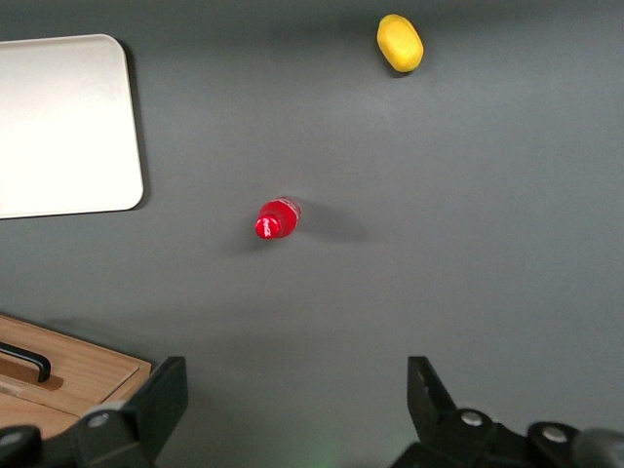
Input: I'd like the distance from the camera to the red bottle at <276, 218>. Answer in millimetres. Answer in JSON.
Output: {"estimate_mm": 433}
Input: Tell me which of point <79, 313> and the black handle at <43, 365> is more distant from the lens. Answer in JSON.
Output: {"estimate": "point <79, 313>"}
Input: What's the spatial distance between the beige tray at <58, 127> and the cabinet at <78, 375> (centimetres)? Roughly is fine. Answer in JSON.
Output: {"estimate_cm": 39}
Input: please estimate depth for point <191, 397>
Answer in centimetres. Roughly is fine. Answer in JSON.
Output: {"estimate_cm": 67}
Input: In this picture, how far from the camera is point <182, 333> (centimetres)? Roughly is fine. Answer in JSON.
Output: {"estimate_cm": 65}
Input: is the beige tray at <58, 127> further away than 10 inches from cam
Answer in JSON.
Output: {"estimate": true}
